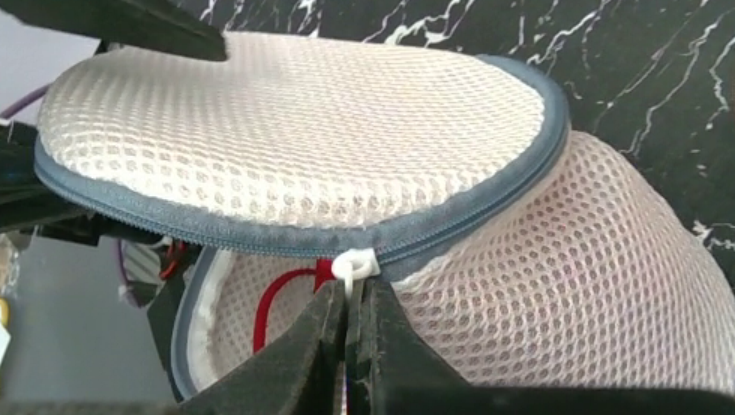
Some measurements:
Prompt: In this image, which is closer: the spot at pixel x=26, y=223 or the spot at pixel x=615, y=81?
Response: the spot at pixel x=26, y=223

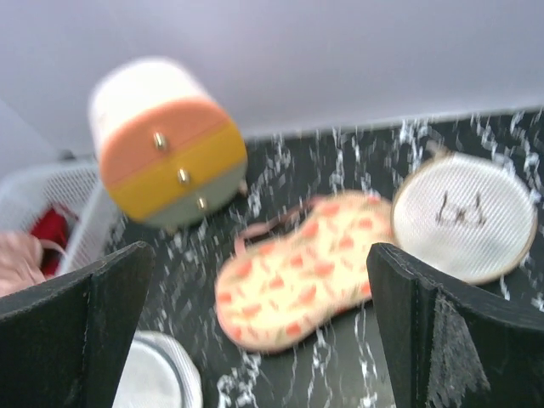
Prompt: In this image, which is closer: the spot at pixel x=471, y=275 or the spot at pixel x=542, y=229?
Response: the spot at pixel x=471, y=275

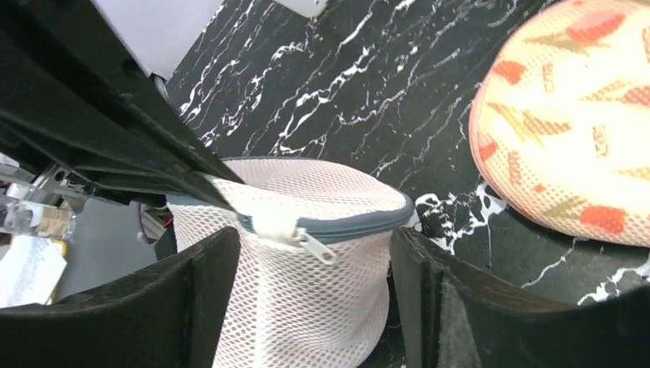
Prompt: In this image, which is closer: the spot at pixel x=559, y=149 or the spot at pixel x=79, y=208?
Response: the spot at pixel x=559, y=149

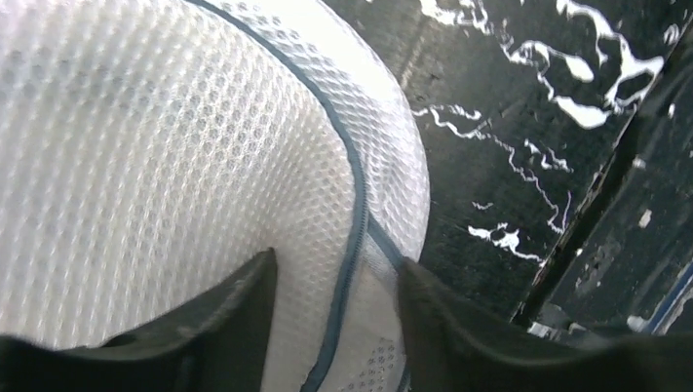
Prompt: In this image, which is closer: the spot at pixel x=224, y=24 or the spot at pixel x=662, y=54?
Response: the spot at pixel x=224, y=24

